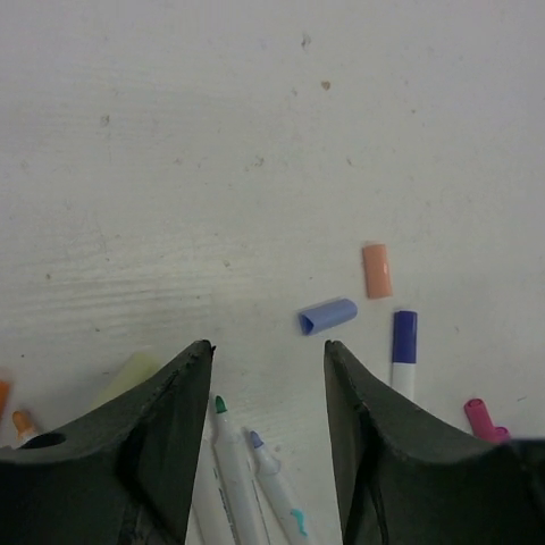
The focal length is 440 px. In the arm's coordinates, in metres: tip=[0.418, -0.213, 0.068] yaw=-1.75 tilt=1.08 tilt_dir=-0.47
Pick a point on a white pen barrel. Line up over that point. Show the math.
White pen barrel: pixel (208, 502)
Going straight down, the gripper lands at: (210, 348)
Gap right in the picture ≈ 0.000 m
Gap up in the picture ≈ -0.065 m
Picture right, in the arm's axes = (cos(yaw), sin(yaw)) = (cos(-1.75), sin(-1.75)) = (-0.178, -0.984)
Picture up, in the arm's axes = (-sin(yaw), cos(yaw)) = (0.984, -0.178)
Move = gap right × picture right + gap up × picture up = 0.000 × (-0.178, -0.984) + (-0.065) × (0.984, -0.178) = (-0.064, 0.012) m
Target = tip + move = (0.418, -0.213) + (-0.064, 0.012) = (0.354, -0.201) m
Length of the move = √((-0.064)² + 0.012²) = 0.065 m
Lined up already (within 0.02 m)? 0.065 ≥ 0.02, so no
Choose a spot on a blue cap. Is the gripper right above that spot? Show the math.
Blue cap: pixel (405, 318)
Going straight down, the gripper lands at: (210, 348)
Gap right in the picture ≈ 0.116 m
Gap up in the picture ≈ 0.018 m
Picture right, in the arm's axes = (cos(yaw), sin(yaw)) = (cos(-1.75), sin(-1.75)) = (-0.178, -0.984)
Picture up, in the arm's axes = (-sin(yaw), cos(yaw)) = (0.984, -0.178)
Move = gap right × picture right + gap up × picture up = 0.116 × (-0.178, -0.984) + 0.018 × (0.984, -0.178) = (-0.003, -0.117) m
Target = tip + move = (0.418, -0.213) + (-0.003, -0.117) = (0.415, -0.330) m
Length of the move = √((-0.003)² + (-0.117)²) = 0.117 m
Lined up (within 0.02 m)? 0.117 ≥ 0.02, so no
